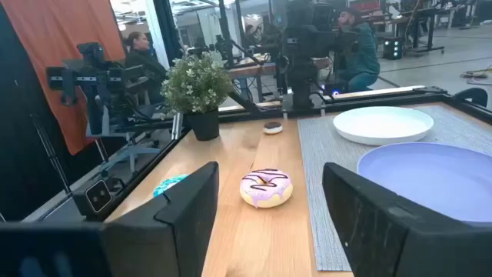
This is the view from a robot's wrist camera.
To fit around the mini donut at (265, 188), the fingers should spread 3.1 inches.
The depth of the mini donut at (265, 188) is 14.6 inches.
